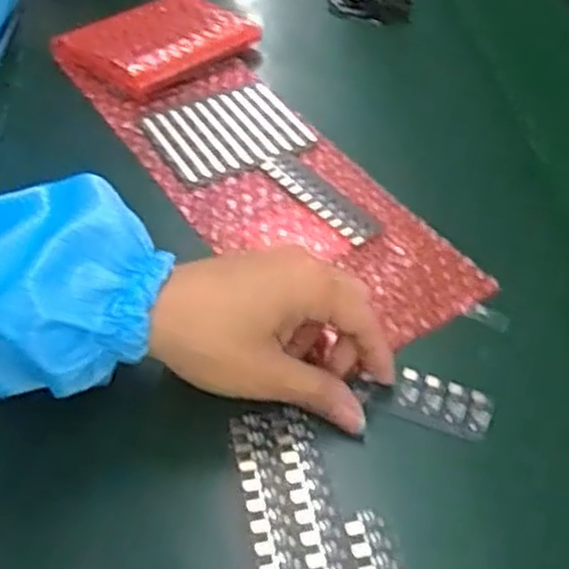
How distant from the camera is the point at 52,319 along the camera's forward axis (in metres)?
0.32

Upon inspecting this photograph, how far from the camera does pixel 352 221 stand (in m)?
0.47

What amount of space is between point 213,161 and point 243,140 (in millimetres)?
27

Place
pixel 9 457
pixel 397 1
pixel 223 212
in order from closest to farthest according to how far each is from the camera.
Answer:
pixel 9 457, pixel 223 212, pixel 397 1

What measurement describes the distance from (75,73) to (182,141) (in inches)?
4.87

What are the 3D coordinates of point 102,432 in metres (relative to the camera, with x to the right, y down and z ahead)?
(-0.092, 0.075, 0.405)

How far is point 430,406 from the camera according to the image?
1.262 feet

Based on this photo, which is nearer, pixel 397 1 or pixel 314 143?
pixel 314 143

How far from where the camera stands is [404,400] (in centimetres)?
38.7

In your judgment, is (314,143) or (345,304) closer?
(345,304)

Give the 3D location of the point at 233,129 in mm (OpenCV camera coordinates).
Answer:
(-35, -106, 533)

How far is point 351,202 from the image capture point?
48.3 centimetres

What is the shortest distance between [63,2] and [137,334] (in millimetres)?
542

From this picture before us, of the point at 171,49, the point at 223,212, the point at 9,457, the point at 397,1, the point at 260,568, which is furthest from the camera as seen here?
the point at 397,1

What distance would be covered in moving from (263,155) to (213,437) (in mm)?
199

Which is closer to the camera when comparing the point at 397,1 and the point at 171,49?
the point at 171,49

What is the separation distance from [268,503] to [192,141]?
0.27 meters

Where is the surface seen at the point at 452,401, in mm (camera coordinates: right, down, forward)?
(83, 58, 386)

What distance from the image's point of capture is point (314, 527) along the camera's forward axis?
341 mm

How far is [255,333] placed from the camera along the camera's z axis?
13.40 inches

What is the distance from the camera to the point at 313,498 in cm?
35.2

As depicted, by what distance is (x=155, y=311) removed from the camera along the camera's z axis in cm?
34.1

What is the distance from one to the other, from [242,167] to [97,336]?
20.5cm
